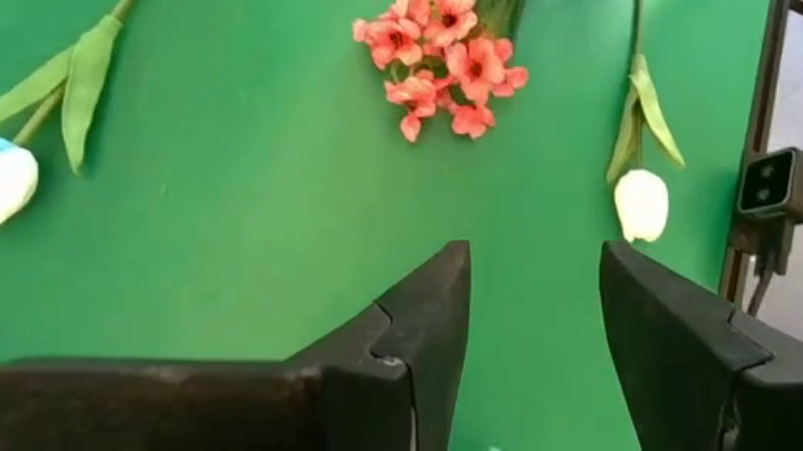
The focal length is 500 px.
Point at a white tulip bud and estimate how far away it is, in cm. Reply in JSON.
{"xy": [6, 166], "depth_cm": 25.8}
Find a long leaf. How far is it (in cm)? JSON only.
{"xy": [95, 45], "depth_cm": 29.9}
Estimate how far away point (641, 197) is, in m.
0.332
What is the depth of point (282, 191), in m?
0.306
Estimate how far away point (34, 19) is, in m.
0.302
